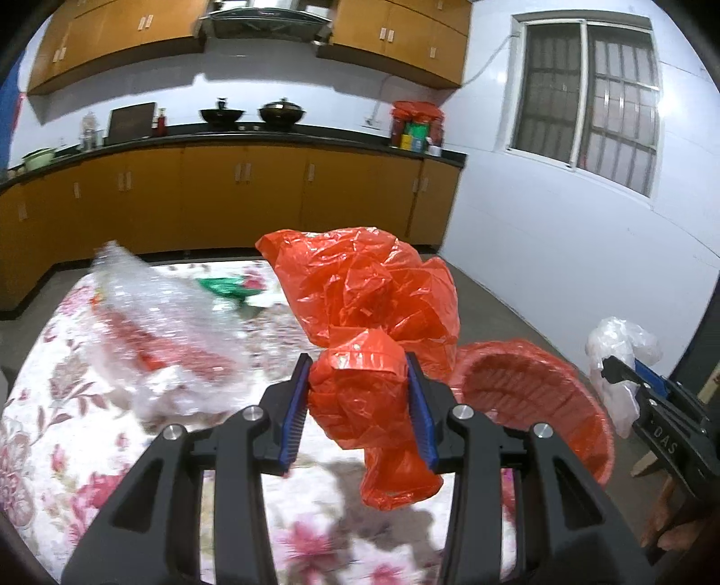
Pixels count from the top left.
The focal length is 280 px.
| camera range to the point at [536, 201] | 52 in |
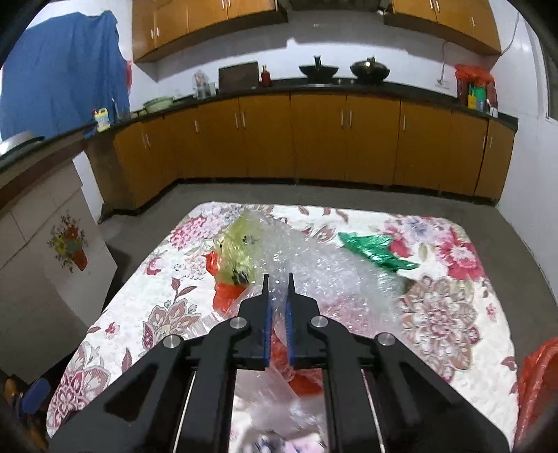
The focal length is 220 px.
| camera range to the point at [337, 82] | 49 in |
